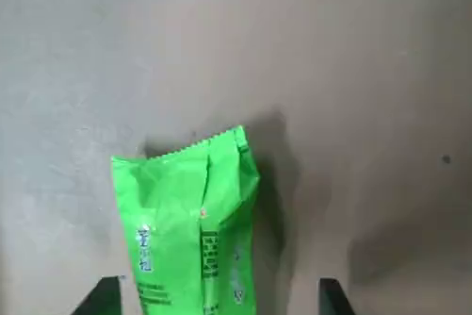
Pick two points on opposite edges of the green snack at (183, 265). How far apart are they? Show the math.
True span ~ 4.5 cm
Endpoints: (134, 275), (252, 252)
Span in pixels = sqrt((252 - 134)**2 + (275 - 252)**2) = 120 px
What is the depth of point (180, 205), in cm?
12.8
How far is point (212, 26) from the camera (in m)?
0.146
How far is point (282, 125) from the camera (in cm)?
15.0
